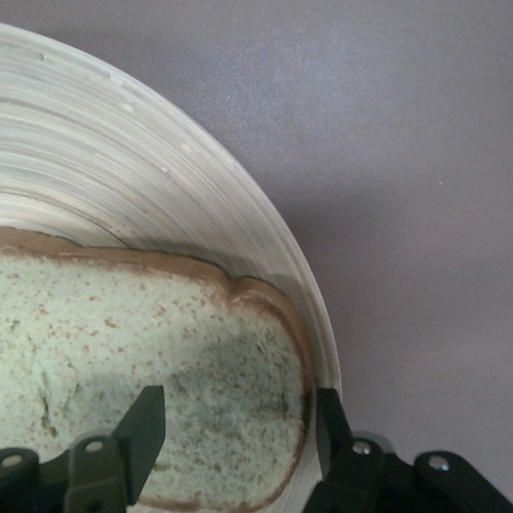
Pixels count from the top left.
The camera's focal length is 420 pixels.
How far is the bread seen at (77, 326) from the end of the gripper fingers in cm?
7.2 centimetres
Is the plate seen at (48, 141) on the gripper's right or left side?
left
Find the distance between the plate seen at (48, 141) and the camera. Use cm.
15.5 centimetres
